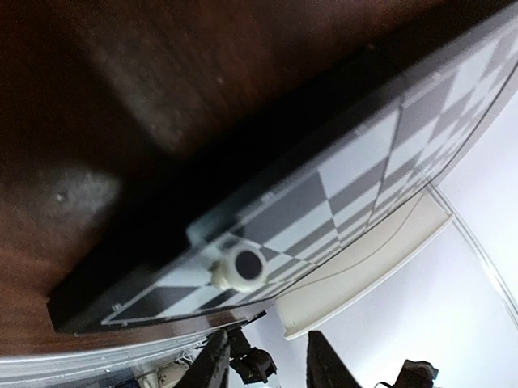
**Question:** 1.2 centimeters forward along the gripper axis — would that still leave it short of the chequered black-and-white board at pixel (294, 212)?
**Answer:** Yes

**Question:** In tool terms, how much left/right and up/down until the tool tip points at the chequered black-and-white board? Use centimeters.
**Answer:** 1 centimeter to the right; 4 centimeters up

